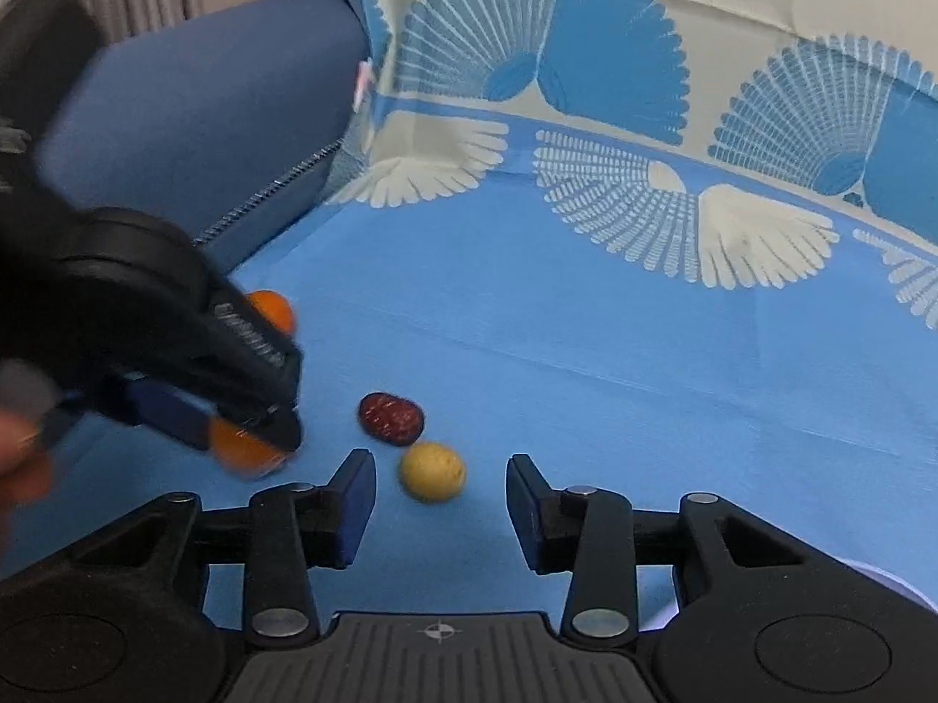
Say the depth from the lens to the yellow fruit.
22.8 centimeters

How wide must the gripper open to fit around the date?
2.3 centimeters

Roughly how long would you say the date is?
3.4 centimeters

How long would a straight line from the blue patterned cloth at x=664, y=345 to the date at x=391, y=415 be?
16.8 centimeters

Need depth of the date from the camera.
25.4 centimeters

